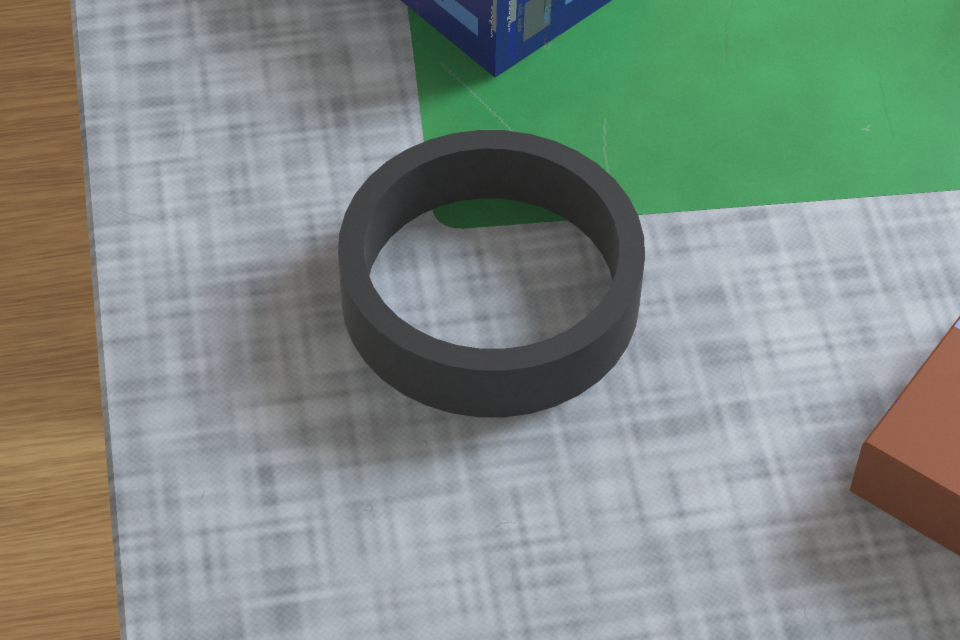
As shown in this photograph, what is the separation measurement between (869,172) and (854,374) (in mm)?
80

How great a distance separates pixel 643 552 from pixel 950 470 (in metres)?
0.088

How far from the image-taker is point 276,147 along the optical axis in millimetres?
698

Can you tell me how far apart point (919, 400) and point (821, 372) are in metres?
0.044

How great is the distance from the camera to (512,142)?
66.8cm

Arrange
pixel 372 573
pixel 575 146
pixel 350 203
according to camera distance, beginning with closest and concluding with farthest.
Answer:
1. pixel 372 573
2. pixel 350 203
3. pixel 575 146

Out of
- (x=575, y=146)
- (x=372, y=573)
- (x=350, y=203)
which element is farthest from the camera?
(x=575, y=146)

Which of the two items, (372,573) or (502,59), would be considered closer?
(372,573)

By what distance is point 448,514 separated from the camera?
24.29 inches

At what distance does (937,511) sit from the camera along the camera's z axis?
1.973 feet

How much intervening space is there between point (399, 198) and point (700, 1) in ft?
0.467

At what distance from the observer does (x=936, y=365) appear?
61.7 cm

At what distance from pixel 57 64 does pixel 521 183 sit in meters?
1.373

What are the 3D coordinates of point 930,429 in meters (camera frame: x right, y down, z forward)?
(0.126, 0.031, 0.604)

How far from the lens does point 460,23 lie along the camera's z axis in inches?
28.09

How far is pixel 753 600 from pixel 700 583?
0.015 m

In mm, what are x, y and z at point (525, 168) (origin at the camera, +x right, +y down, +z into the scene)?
(14, -47, 672)

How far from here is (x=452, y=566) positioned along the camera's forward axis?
607mm

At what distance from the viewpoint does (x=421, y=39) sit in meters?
0.727

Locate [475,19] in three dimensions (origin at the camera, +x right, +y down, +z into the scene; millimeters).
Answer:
(-1, -98, 704)

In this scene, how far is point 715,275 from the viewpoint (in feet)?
2.195

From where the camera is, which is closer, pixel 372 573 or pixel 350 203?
pixel 372 573
